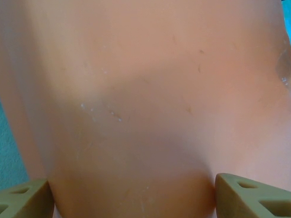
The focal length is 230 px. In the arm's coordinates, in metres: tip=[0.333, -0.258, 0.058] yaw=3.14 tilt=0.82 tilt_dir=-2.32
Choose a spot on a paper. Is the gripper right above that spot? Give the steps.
Paper: at (137, 97)
Where the gripper would land: (130, 186)
Offset right in the image ~ -0.012 m (measured parallel to the ground, though from here the point appears right of the landing spot)
Offset up in the image ~ 0.034 m
Image right, in the arm's axes = (cos(yaw), sin(yaw)) = (cos(3.14), sin(3.14)) = (-1.000, 0.002)
Image up, in the arm's axes = (-sin(yaw), cos(yaw)) = (-0.002, -1.000)
Move = offset right * image right + offset up * image up = -0.012 * (-1.000, 0.002) + 0.034 * (-0.002, -1.000) = (0.012, -0.034) m
New position = tip + move = (0.333, -0.258) + (0.012, -0.034) = (0.345, -0.292) m
Length of the move = sqrt(0.012**2 + (-0.034)**2) = 0.036 m
Lined up (within 0.02 m)? 0.036 >= 0.02, so no
